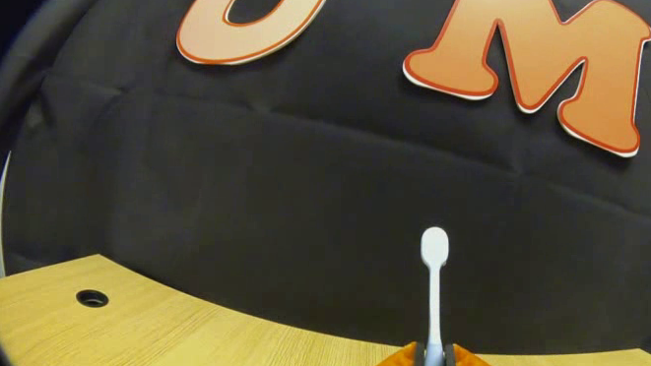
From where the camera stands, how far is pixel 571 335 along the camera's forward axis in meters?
0.346

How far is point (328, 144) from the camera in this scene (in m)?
0.404

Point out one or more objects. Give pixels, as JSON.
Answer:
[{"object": "brush", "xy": [434, 284]}]

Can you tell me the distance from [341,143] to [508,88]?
243 millimetres

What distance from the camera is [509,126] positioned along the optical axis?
0.363m

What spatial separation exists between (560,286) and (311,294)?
1.242ft

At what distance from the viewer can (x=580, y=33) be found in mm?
323

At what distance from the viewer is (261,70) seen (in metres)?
0.420

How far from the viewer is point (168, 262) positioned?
17.96 inches

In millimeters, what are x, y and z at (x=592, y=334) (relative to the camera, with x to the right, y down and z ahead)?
(444, 304, 339)

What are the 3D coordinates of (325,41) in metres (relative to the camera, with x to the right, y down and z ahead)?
(-0.016, -0.221, 0.403)

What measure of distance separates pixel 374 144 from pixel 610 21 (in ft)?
1.604

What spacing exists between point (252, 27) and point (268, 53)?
0.069m

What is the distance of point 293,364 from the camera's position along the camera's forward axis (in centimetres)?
32.3

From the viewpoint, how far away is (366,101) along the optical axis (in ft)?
1.296
